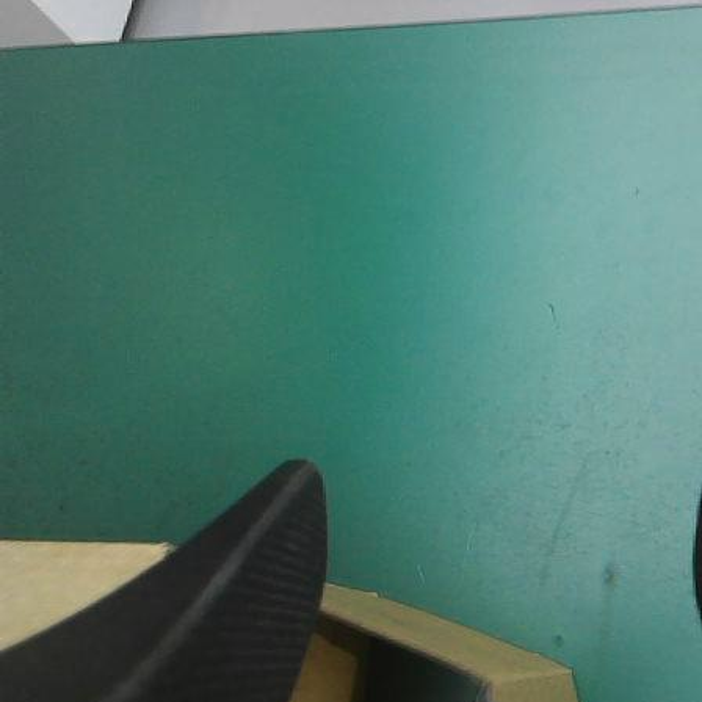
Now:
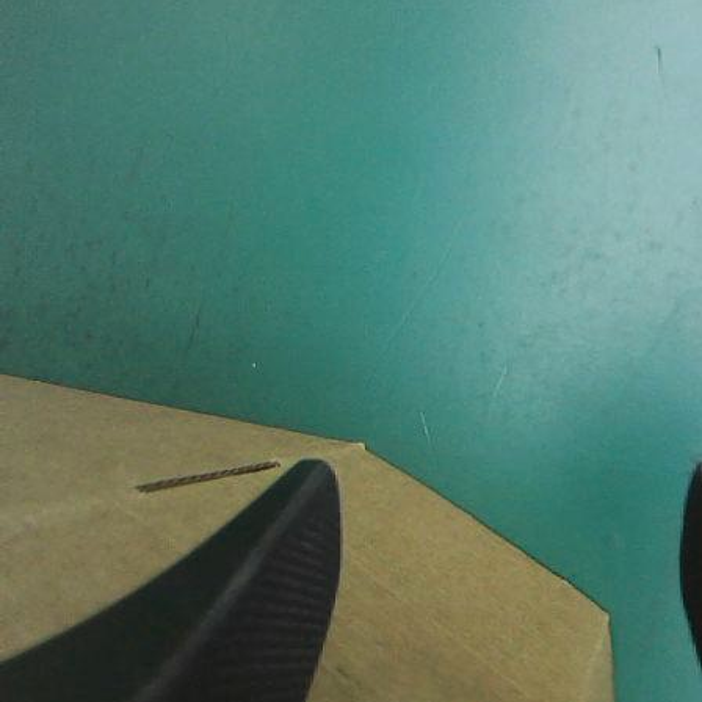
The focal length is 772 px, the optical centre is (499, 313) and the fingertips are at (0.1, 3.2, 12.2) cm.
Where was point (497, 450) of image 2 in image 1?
[474, 582]
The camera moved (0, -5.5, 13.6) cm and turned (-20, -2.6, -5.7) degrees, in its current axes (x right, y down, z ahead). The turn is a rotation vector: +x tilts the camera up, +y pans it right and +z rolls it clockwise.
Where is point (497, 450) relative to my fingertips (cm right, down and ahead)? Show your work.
Match in image 1: (474, 582)
Lens distortion: small
With the camera's turn undone = (474, 582) rotated by (20, 2.6, 5.7) degrees = (498, 301)
Shift in y = 301 - 450 = -149 px
Pixels from centre = 301 - 313 = -12 px
Depth = (focal length * move down - pixels from centre * move ahead) / shift = (772 * (-5.5) - (-12) * 13.6) / (-149) = (-4246 - (-163.2)) / (-149) = -4082.8 / (-149) = 27.4 cm
Right of the camera = (x - centre x) * depth / focal length = (497 - 499) * 27.4 / 772 = -0.1 cm
Down from the camera = (y - centre y) * depth / focal length = (450 - 313) * 27.4 / 772 = 4.9 cm
Offset = (right, down, depth) - fingertips = (-0.1, 4.9, 27.4) - (0.1, 3.2, 12.2) = (-0.2, 1.7, 15.2) cm
Between the fingers? no
